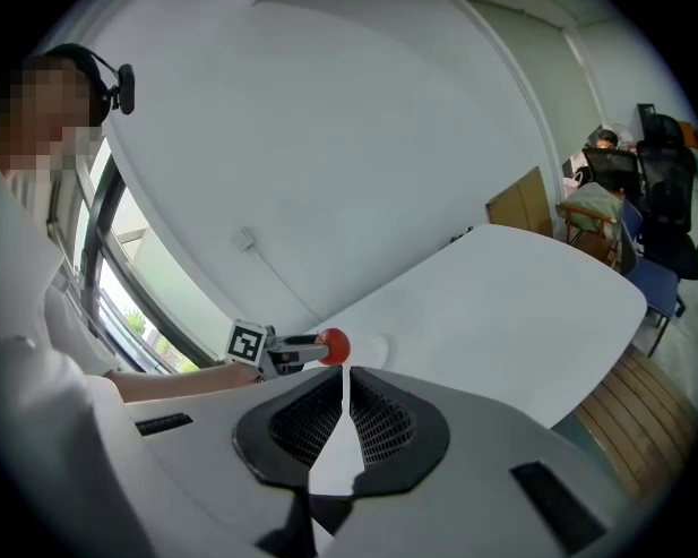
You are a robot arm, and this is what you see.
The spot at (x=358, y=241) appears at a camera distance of 71 centimetres.
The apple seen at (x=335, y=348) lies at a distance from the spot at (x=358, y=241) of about 49 centimetres.
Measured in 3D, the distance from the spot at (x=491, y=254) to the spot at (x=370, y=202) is 47 centimetres.
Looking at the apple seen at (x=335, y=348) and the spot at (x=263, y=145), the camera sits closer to the apple seen at (x=335, y=348).
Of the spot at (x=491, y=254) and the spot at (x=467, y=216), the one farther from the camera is the spot at (x=467, y=216).
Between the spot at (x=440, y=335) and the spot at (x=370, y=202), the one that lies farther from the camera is the spot at (x=370, y=202).
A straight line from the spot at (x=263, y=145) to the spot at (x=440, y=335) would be 86 centimetres long.
